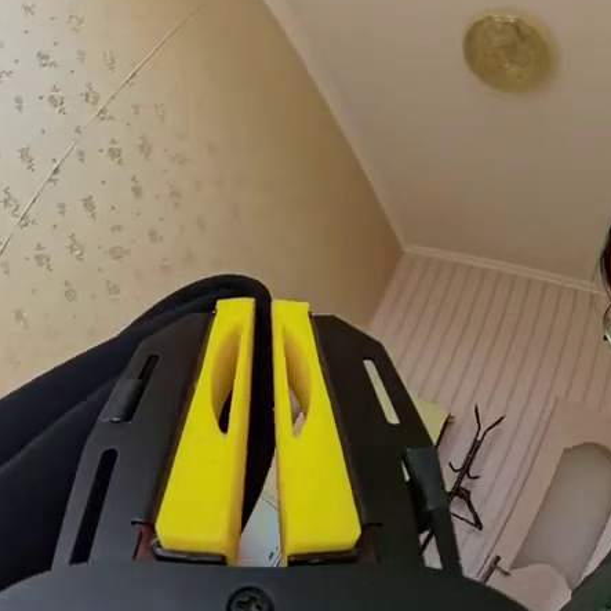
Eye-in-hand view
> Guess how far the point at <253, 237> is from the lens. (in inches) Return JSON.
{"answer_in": 104.6}
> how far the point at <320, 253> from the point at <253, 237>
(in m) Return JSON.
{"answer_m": 0.821}
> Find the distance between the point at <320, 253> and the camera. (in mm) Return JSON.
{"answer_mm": 3312}
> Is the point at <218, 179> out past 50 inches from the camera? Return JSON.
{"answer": true}
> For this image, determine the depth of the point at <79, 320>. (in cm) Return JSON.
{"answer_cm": 180.4}
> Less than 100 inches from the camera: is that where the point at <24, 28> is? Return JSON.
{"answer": true}
